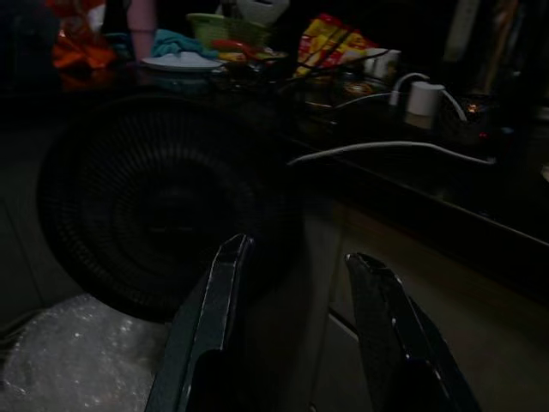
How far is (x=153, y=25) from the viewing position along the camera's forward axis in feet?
2.884

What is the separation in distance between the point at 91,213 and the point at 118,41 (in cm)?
67.7

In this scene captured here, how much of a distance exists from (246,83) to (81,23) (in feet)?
1.297

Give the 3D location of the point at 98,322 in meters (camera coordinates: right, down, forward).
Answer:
(-0.299, 0.205, 0.585)

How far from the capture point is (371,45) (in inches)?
31.63

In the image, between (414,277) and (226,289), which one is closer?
(226,289)

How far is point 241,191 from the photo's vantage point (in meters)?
0.442

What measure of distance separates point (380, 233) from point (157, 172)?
0.274 meters

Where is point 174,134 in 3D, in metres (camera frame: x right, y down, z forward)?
(-0.121, -0.079, 0.417)

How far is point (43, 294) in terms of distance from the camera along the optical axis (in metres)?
0.691

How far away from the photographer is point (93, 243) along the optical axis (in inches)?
17.32

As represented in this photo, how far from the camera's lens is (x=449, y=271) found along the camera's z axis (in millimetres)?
345

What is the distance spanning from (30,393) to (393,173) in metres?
0.566

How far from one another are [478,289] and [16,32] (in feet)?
2.364

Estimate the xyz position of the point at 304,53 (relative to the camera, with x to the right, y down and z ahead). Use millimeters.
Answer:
(63, -333, 796)

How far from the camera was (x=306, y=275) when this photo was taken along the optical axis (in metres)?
0.517

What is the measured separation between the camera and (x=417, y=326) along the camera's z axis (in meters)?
0.075

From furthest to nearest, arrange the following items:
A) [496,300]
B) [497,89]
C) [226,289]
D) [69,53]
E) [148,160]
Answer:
[69,53] > [497,89] > [148,160] > [496,300] > [226,289]

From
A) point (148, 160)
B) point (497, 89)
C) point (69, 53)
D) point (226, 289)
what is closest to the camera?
point (226, 289)

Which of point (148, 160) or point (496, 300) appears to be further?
point (148, 160)

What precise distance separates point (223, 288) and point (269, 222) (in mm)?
378

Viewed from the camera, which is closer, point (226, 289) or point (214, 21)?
point (226, 289)

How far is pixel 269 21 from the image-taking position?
3.071 feet
